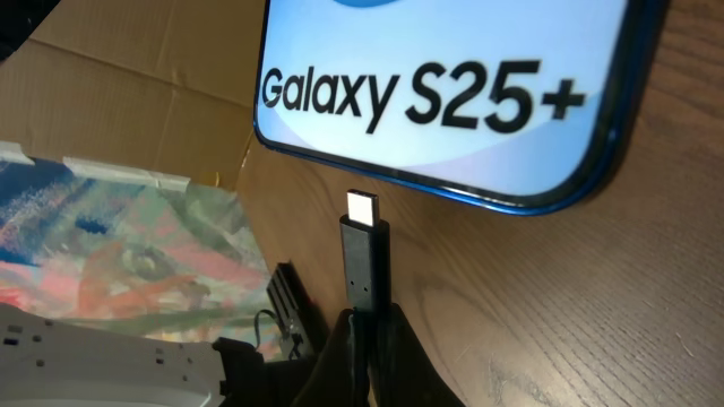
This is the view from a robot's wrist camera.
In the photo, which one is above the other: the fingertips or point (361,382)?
The fingertips.

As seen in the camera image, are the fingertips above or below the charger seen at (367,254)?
Below.

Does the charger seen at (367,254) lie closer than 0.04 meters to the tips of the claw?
Yes.

